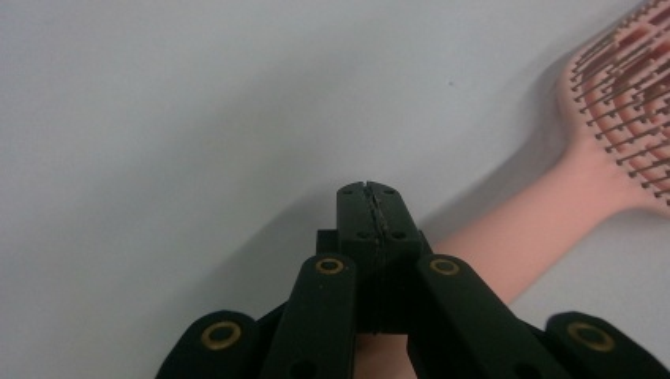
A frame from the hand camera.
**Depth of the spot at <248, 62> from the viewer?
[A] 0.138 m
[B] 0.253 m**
A

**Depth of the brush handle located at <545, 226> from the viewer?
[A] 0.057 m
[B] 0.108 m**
B

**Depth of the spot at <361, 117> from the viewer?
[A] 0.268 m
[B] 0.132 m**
B

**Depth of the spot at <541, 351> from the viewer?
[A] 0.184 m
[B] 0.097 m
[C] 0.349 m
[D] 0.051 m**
D

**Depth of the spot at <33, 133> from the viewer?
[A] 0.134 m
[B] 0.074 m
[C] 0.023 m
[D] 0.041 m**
A

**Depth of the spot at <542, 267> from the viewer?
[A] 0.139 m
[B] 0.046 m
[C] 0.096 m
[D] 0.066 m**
C

